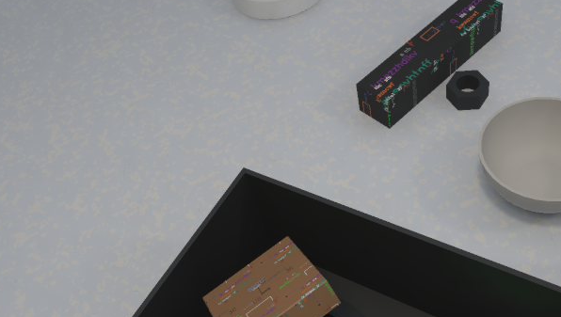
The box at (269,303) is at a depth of 471 millimetres.
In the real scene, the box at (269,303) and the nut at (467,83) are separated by 379 millimetres, point to point.
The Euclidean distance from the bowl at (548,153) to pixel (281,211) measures 275 millimetres.
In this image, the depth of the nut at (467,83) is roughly 730 millimetres.
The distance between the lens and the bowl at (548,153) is 655 millimetres.
